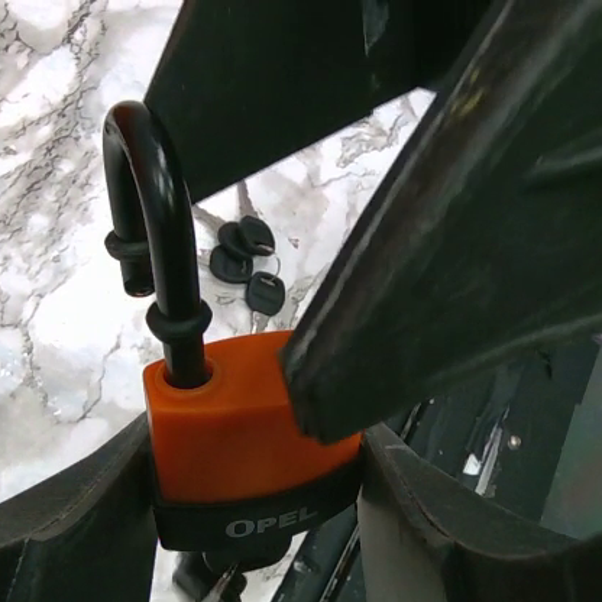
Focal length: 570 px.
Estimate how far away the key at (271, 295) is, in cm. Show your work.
Actual size ≈ 2.6 cm
Edges: (248, 286), (284, 300)
Size in pixels = √((284 - 248)² + (300 - 286)²) = 39 px
Distance = focal length · actual size / size in pixels = 570 · 2.6 / 39 = 38.0 cm
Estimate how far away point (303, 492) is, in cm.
10.8
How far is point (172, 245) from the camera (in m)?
0.083
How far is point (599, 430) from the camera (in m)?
0.466
